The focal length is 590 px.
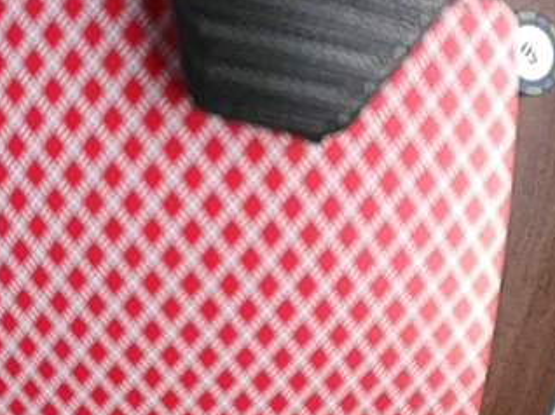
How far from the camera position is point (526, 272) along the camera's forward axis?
0.945ft

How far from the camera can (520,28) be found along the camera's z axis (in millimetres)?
256

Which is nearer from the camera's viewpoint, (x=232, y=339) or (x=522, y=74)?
(x=232, y=339)

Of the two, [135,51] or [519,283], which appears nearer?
[135,51]

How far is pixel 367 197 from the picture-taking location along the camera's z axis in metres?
0.06

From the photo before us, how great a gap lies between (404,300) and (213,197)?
0.88 inches

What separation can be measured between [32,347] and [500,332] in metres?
0.28

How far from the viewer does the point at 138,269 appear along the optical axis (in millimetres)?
56

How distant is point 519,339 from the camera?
293 mm

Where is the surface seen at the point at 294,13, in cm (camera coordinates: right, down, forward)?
(0.2, -1.6, 4.6)

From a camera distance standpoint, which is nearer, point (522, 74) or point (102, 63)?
point (102, 63)

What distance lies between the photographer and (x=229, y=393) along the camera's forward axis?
0.195 feet

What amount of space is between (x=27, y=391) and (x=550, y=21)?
0.913 feet

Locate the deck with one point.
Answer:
(212, 311)

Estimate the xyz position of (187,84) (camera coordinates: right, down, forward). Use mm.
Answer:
(-8, -11, 50)

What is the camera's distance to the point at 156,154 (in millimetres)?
54

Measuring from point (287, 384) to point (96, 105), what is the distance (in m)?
0.03

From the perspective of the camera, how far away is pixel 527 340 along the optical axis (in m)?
0.29
